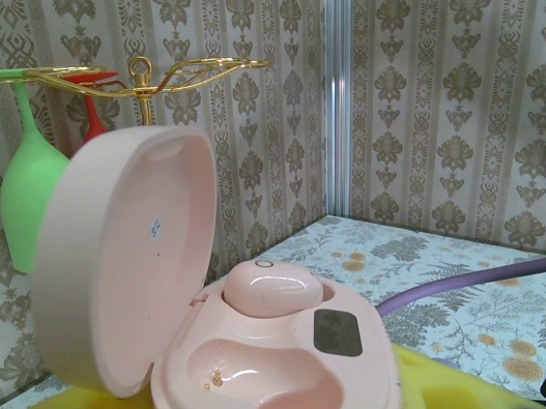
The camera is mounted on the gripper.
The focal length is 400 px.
Identify whichever of pixel (371, 178) and pixel (448, 379) lies farther from the camera. Answer: pixel (371, 178)
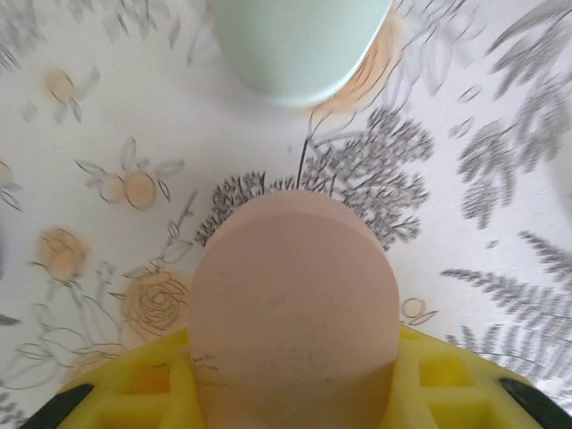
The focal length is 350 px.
Identify whichever of the peach-pink charging case at (295, 296) and pixel (287, 149) lies farther from the camera. Answer: pixel (287, 149)
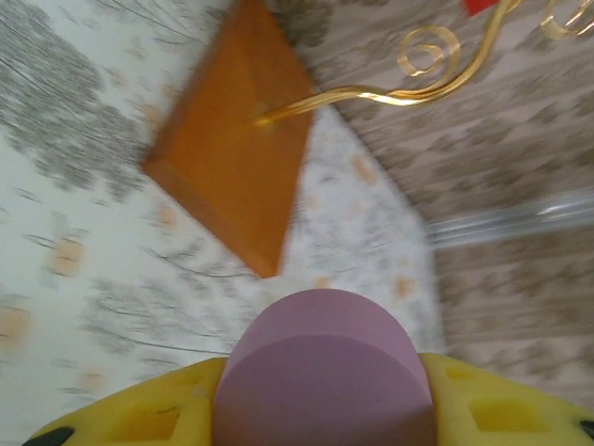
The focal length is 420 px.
Identify whichever of the purple case at (324, 375) and pixel (83, 376) lies farther from the camera. Answer: pixel (83, 376)
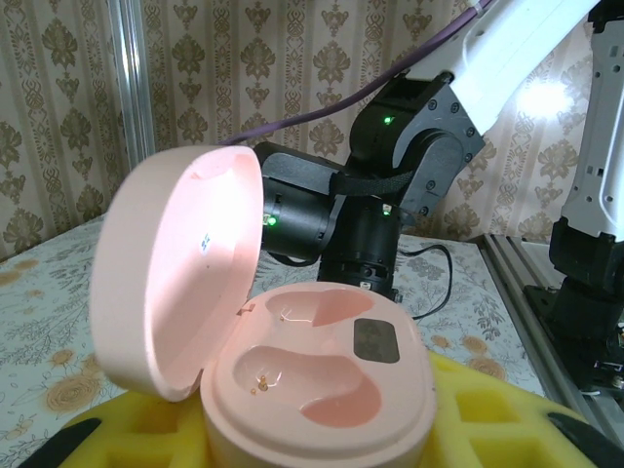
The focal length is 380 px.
Identify whichever of the charging case at (322, 386) and pixel (378, 34) lies farther from the camera. Answer: pixel (378, 34)
